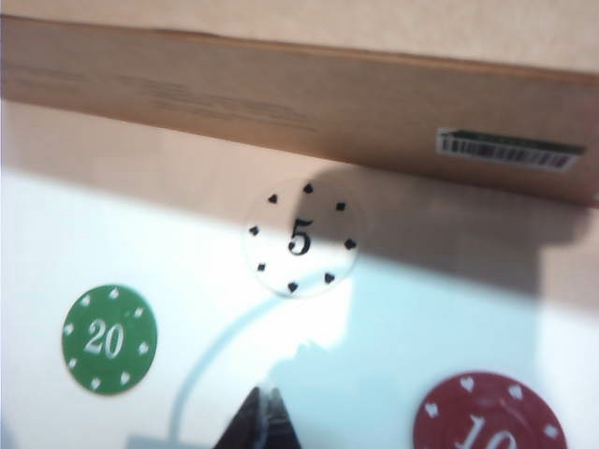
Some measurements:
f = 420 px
Where do I need to move, side to side and up and down, to be pointing at the brown cardboard box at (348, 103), in inches? 0.7 in right; 2.2 in up.
If we only count the gripper's forward direction, how far is the brown cardboard box from the fingertips, in inches? Approx. 1.1 in.
